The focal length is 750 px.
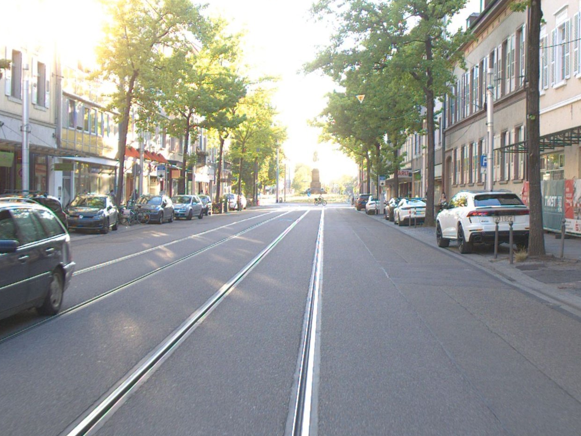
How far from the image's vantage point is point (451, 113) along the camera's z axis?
178 ft

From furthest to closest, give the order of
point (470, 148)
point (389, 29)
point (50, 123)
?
point (470, 148), point (50, 123), point (389, 29)

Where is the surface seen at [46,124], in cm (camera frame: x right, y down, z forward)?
(-1187, -438, 3765)

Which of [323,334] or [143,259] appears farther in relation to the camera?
[143,259]

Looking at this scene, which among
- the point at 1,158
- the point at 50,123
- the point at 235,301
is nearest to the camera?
the point at 235,301

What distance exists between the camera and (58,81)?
39.2 metres

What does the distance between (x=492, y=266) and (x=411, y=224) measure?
68.6 feet

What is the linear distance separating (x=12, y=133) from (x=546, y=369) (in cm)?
3094

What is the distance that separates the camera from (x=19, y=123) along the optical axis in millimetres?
34425

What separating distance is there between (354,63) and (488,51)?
36.3 feet

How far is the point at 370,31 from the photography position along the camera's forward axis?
36.3 metres

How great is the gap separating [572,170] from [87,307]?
2192 centimetres

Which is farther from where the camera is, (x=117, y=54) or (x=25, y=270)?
(x=117, y=54)

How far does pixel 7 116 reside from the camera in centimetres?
3303

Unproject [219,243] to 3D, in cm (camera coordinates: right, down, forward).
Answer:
(-218, 74, 2349)

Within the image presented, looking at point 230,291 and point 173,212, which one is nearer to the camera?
point 230,291

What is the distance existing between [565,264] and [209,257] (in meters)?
8.12

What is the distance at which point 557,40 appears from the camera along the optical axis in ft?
96.3

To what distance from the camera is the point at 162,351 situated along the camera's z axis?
7550 mm

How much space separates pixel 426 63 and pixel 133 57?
13.7 meters

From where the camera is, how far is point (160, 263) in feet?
54.4

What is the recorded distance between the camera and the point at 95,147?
45859 millimetres

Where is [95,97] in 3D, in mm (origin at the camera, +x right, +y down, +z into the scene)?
(-11585, -6860, 45732)
